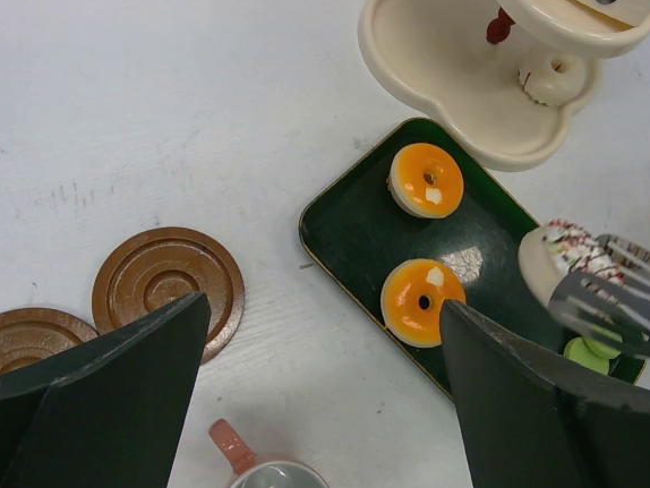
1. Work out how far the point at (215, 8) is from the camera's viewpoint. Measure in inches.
The depth is 16.6 in.
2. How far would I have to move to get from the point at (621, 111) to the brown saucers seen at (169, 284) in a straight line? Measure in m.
~0.519 m
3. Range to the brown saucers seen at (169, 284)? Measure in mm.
Maybe 342 mm.
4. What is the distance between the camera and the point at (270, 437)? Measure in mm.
Close to 326 mm.
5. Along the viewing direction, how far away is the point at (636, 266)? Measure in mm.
Somewhere near 249 mm.
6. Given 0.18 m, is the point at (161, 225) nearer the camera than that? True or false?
False
